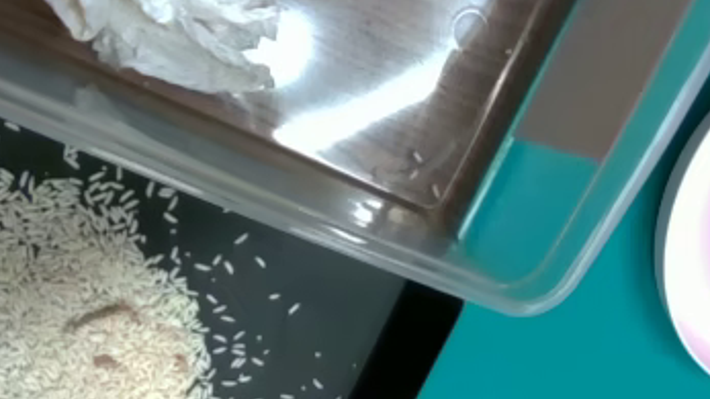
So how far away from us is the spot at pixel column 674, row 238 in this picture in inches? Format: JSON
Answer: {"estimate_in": 12.6}
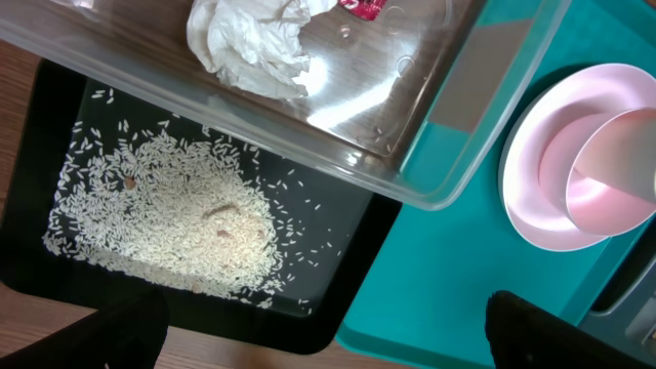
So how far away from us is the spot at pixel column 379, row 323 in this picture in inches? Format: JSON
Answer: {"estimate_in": 14.2}
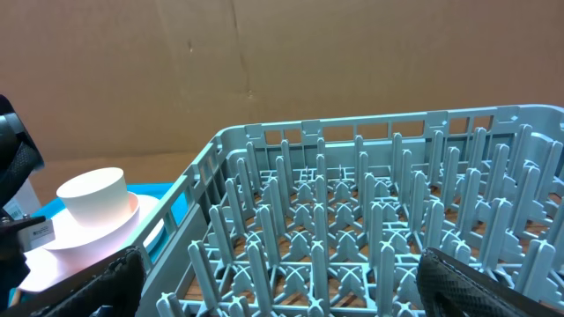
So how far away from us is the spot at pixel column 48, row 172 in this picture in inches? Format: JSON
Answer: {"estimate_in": 26.9}
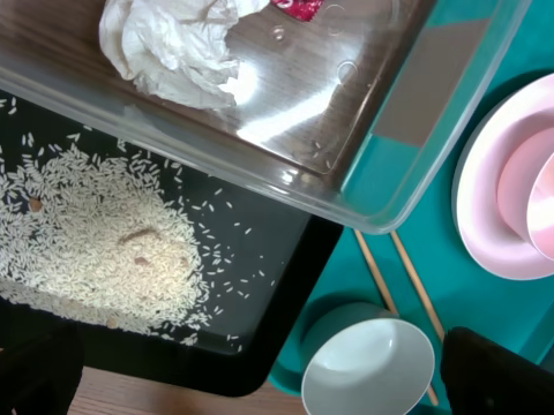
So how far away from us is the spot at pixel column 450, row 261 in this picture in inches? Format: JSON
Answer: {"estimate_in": 14.1}
